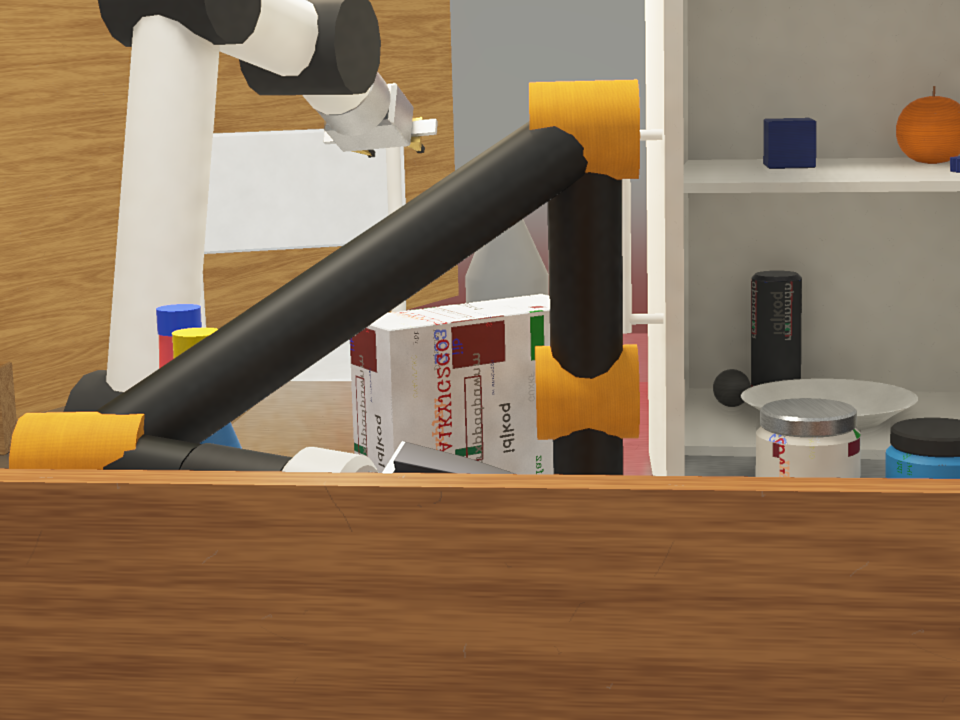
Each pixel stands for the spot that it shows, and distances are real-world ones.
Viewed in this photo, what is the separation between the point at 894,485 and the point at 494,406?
60.4 centimetres

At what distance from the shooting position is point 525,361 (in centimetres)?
124.3

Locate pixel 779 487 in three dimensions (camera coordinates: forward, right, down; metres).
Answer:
(0.651, 0.113, 0.048)

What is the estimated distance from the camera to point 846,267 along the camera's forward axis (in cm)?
184.8

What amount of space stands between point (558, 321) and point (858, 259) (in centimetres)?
81.2

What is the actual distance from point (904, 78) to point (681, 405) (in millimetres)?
658

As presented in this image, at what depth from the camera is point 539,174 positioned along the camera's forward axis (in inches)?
41.09

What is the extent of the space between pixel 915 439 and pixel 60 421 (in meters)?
0.667

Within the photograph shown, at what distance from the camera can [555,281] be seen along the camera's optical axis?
1110 mm

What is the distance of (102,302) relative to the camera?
497.1 centimetres

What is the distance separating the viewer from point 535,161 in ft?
3.421

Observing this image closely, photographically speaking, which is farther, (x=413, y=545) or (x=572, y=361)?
(x=572, y=361)

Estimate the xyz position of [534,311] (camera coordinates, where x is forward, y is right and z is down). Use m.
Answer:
(1.241, 0.039, -0.035)

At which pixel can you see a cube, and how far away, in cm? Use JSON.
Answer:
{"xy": [789, 143], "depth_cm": 171.7}

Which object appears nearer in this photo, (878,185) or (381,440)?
(381,440)

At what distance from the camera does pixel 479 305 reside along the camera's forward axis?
127.2cm

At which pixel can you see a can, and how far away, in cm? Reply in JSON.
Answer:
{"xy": [776, 326], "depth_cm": 181.1}

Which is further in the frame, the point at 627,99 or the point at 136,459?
the point at 627,99

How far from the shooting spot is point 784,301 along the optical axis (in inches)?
71.08
